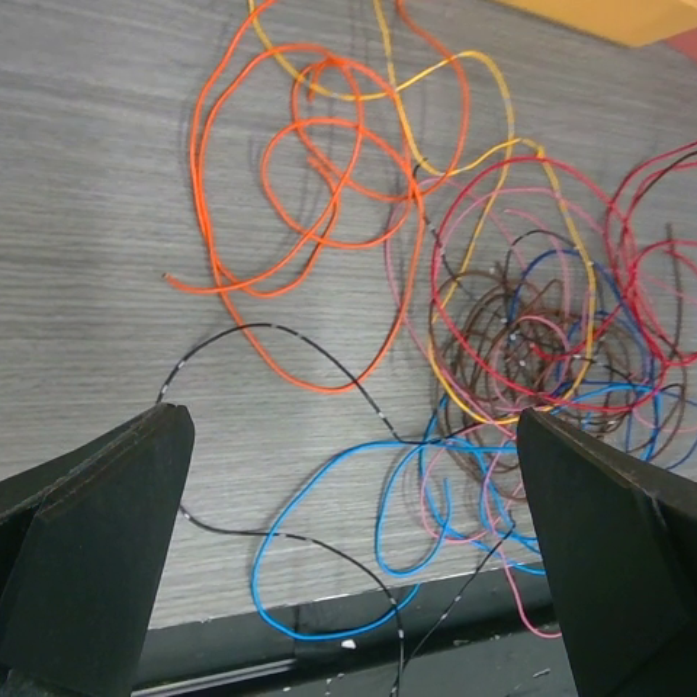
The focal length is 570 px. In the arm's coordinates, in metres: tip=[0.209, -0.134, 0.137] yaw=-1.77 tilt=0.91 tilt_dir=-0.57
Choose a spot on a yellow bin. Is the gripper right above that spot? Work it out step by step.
Yellow bin: at (630, 22)
Where the gripper would land: (242, 380)
Error right in the image ~ 0.203 m
Error up in the image ~ 0.188 m
Image right, in the arm's axes = (cos(yaw), sin(yaw)) = (cos(-1.77), sin(-1.77)) = (-0.198, -0.980)
Image up, in the arm's axes = (-sin(yaw), cos(yaw)) = (0.980, -0.198)
Move = error right * image right + error up * image up = 0.203 * (-0.198, -0.980) + 0.188 * (0.980, -0.198) = (0.144, -0.236) m
Target = tip + move = (0.209, -0.134) + (0.144, -0.236) = (0.353, -0.370) m
Length of the move = sqrt(0.144**2 + (-0.236)**2) = 0.276 m
Lined up (within 0.02 m)? 0.276 >= 0.02, so no
